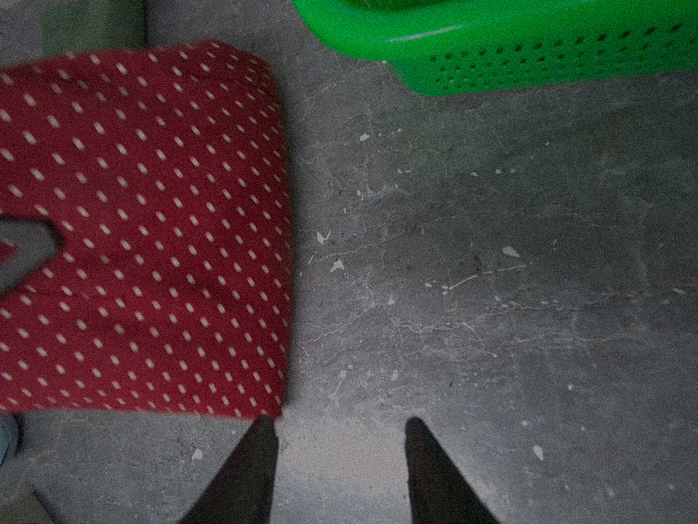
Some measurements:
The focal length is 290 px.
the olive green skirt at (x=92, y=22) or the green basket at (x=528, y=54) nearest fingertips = green basket
